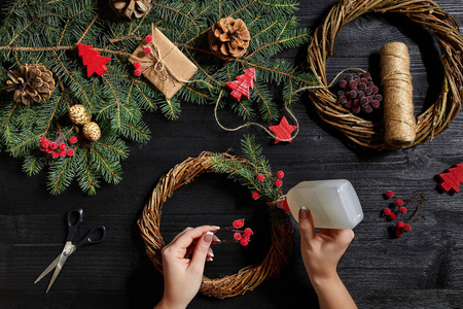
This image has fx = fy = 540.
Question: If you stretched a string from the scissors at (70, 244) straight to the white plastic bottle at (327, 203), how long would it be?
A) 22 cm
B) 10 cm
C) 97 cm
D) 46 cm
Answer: D

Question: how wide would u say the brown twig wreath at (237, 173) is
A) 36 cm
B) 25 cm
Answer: B

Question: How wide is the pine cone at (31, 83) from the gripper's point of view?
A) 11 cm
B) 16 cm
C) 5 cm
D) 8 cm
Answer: D

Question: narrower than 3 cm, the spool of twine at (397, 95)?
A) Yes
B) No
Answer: B

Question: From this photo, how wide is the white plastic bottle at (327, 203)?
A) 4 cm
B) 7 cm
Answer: B

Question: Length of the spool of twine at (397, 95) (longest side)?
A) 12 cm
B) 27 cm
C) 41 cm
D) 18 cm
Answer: D

